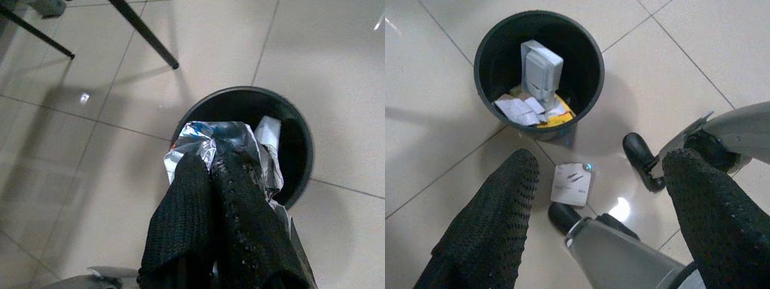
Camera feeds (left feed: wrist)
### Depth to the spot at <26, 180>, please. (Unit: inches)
39.9 inches.

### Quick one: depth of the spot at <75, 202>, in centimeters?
87.6 centimeters.

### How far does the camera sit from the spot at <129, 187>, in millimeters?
788 millimeters.

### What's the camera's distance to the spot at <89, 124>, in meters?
0.937 meters.

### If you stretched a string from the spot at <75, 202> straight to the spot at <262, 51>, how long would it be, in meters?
0.812 meters.

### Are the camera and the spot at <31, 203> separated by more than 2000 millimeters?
No.

